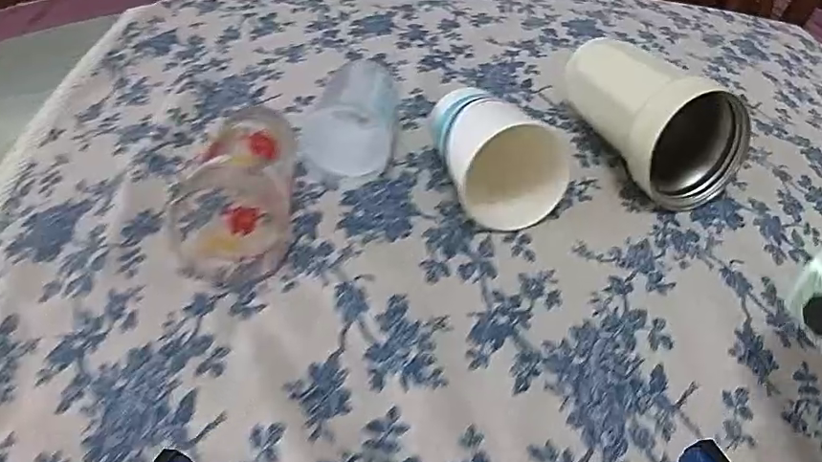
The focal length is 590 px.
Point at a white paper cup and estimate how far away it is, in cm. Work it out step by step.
Pixel: (507, 163)
Edges: (465, 209), (521, 110)
Span in pixels = √((521 - 465)² + (209 - 110)²) = 114 px
True span ≈ 6.5 cm
Depth = focal length × true span / span in pixels = 590 × 6.5 / 114 = 33.6 cm
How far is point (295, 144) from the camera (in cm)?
35.1
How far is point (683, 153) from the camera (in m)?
0.395
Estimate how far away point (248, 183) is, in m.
0.296
